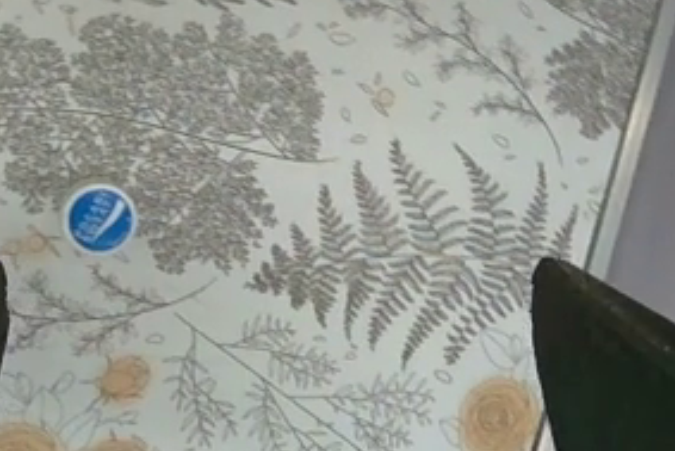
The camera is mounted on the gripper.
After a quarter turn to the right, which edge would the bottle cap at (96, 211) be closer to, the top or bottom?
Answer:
top
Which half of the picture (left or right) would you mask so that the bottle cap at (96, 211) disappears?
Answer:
left
